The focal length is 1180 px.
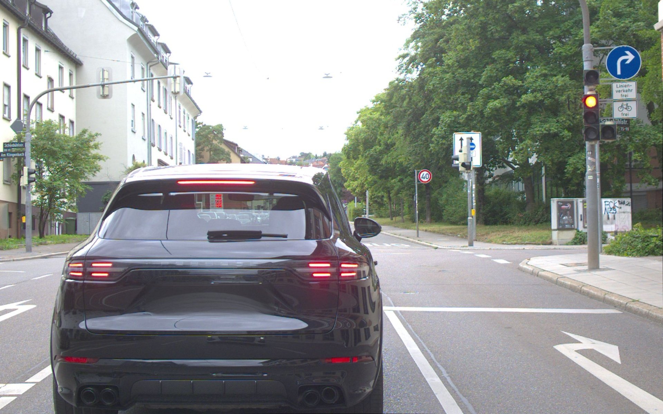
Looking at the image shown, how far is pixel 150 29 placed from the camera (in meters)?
70.0

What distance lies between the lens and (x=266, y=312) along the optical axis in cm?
640

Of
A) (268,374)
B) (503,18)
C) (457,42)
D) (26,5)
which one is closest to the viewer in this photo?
(268,374)

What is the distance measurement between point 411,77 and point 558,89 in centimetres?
1956

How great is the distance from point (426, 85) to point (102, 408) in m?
50.9

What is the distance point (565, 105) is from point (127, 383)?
3917 centimetres

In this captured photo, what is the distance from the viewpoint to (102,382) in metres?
6.38

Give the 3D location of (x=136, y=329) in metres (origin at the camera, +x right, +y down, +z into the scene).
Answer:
(-1.04, 0.68, 6.39)

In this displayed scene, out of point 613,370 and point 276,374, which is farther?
point 613,370

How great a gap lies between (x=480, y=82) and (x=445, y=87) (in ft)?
7.58

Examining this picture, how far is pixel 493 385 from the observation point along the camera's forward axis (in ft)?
30.9

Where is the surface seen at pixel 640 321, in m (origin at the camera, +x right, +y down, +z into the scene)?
(3.72, 1.41, 14.19)

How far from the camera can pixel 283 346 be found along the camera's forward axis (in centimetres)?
647

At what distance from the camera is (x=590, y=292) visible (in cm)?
1778

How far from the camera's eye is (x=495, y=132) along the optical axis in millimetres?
46407

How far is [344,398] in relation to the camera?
656 cm

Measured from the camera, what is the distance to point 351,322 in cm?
650

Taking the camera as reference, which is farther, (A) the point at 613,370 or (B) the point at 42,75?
(B) the point at 42,75

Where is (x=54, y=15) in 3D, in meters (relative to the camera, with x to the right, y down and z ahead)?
(-15.16, -10.28, 65.25)

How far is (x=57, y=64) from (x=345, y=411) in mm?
57611

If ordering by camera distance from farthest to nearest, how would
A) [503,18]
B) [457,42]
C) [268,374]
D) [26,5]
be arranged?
[26,5] > [457,42] > [503,18] > [268,374]

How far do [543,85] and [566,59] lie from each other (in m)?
2.47

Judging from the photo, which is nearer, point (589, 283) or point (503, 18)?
point (589, 283)
